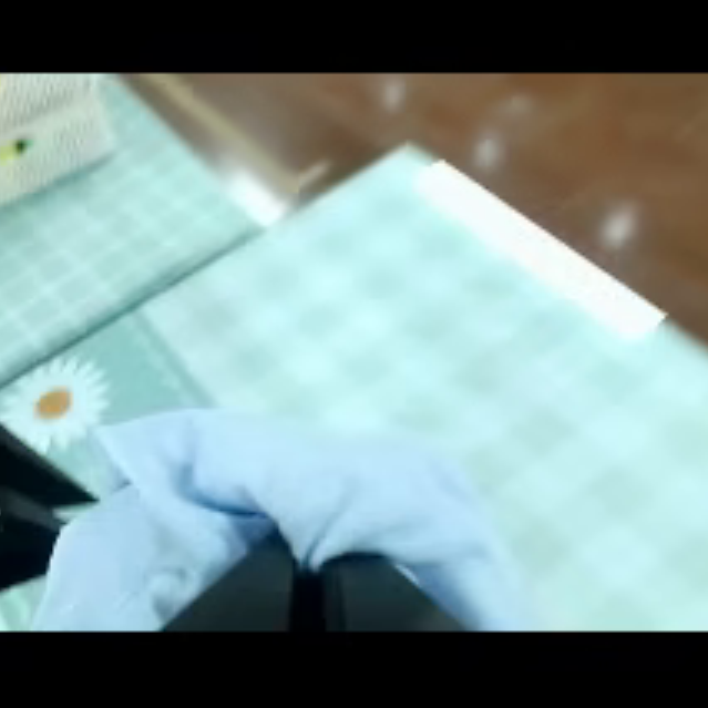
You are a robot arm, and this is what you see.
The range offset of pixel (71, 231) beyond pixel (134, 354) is 5.0 inches.
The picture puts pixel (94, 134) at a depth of 37.1 inches.
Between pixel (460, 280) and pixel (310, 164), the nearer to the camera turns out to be pixel (460, 280).
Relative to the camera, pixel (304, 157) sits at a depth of 35.5 inches.
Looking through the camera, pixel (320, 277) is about 30.5 inches away.
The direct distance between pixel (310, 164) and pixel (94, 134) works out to 11.1 inches.
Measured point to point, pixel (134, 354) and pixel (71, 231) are 8.8 inches apart.
